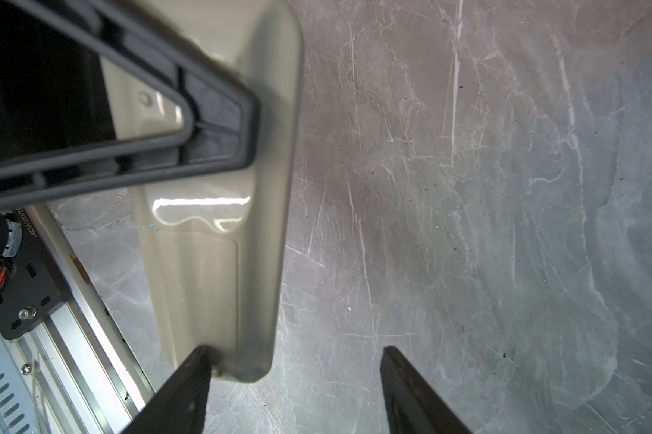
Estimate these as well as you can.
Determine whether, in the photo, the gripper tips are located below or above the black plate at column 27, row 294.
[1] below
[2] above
1
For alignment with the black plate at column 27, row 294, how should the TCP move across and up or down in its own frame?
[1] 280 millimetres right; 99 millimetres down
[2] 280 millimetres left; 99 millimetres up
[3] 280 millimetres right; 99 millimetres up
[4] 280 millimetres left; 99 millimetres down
4
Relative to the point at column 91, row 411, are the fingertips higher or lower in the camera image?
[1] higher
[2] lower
1
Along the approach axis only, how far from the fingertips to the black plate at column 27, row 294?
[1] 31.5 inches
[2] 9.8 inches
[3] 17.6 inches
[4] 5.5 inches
4
